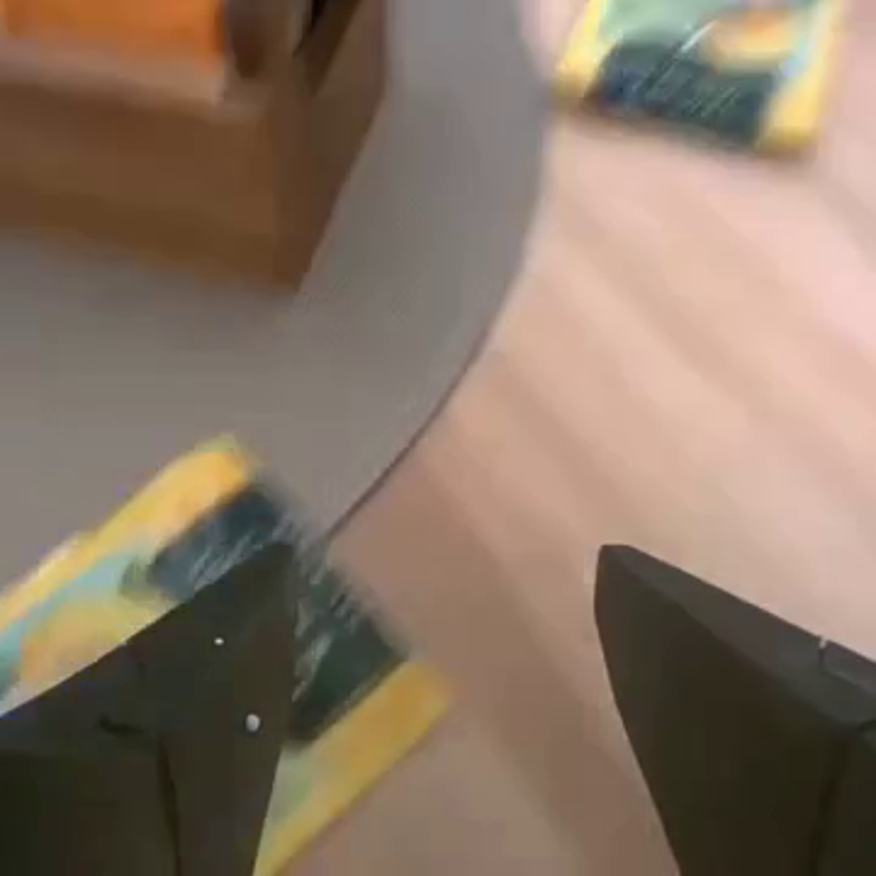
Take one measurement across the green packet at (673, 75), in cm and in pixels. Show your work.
True size ≈ 7.0 cm
Endpoints: (558, 75), (828, 75)
Size in the image = 828 − 558 = 270 px
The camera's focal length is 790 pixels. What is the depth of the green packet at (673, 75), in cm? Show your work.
Depth = focal length × true size ÷ size in the image = 790 × 7.0 ÷ 270 = 20.5 cm
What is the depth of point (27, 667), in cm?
13.6
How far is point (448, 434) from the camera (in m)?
0.16
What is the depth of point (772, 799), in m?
0.07
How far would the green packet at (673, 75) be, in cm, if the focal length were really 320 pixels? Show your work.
Depth = focal length × true size ÷ size in the image = 320 × 7.0 ÷ 270 = 8.3 cm
